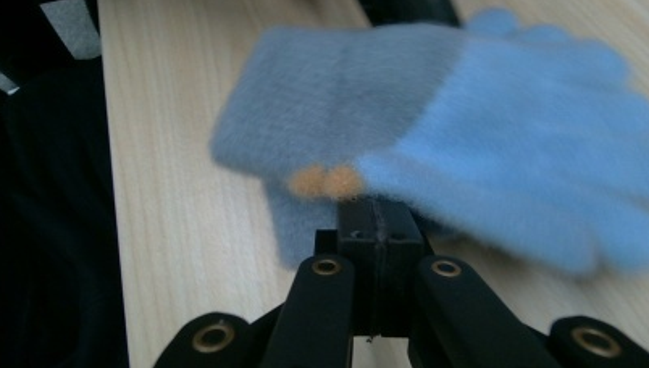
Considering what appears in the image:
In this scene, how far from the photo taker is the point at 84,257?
22.7 cm

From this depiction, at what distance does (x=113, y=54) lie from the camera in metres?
0.189

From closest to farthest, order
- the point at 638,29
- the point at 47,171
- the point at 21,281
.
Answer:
the point at 638,29, the point at 21,281, the point at 47,171

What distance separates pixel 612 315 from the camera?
10.0 cm

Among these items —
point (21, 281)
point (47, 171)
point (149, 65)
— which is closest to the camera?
point (149, 65)

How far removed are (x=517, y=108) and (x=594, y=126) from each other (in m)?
0.027

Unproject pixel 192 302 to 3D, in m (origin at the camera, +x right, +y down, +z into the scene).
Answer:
(-0.047, 0.043, 0.126)

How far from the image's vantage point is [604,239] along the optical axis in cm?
10.0

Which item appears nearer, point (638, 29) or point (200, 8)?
point (638, 29)

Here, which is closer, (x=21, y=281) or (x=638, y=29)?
(x=638, y=29)

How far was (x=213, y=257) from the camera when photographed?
0.132 m

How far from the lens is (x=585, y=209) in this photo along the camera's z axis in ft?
0.331

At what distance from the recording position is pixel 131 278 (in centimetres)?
13.5

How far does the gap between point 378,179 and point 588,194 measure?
0.231 feet

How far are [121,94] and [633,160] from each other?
0.211 m

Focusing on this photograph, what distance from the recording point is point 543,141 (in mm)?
107

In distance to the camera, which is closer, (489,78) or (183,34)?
(489,78)

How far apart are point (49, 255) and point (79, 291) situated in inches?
1.32

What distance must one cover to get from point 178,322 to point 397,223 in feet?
0.304

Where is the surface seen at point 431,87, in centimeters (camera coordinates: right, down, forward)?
(3.2, -2.8, 10.3)

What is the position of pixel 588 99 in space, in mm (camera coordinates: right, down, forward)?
(85, -27, 111)

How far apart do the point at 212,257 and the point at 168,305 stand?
0.074ft

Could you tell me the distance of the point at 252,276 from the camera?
12.6cm
